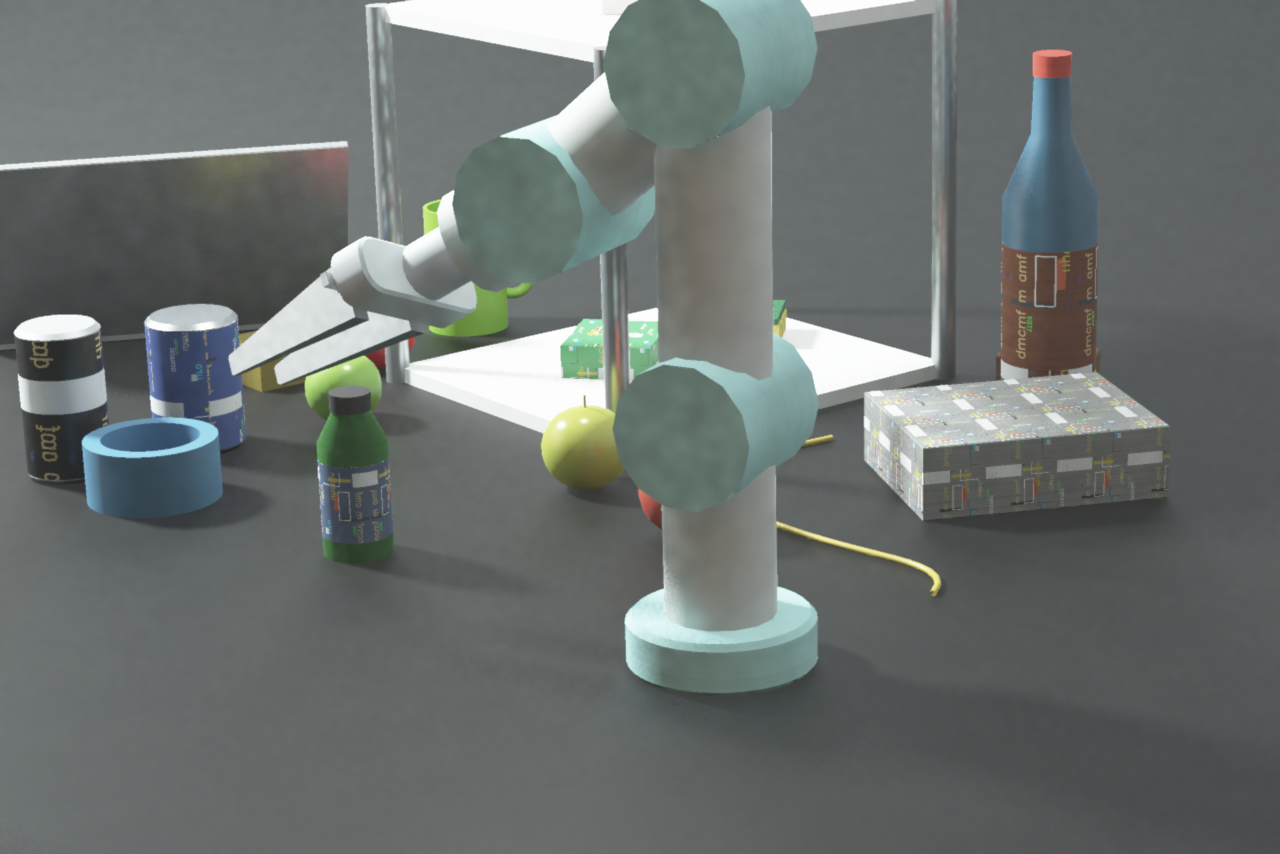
distance camera to the can seen at (196, 368) (m):
2.27
distance camera to the point at (1086, 361) (m):
2.28
distance camera to the bottle seen at (1049, 240) (m):
2.24
distance camera to the box seen at (1015, 445) (m):
2.09
distance camera to the point at (255, 751) (m):
1.72
distance camera to the point at (1021, 473) (m):
2.10
the point at (83, 249) range from camera (m):
2.57
the point at (494, 357) depth from viewpoint (m):
2.51
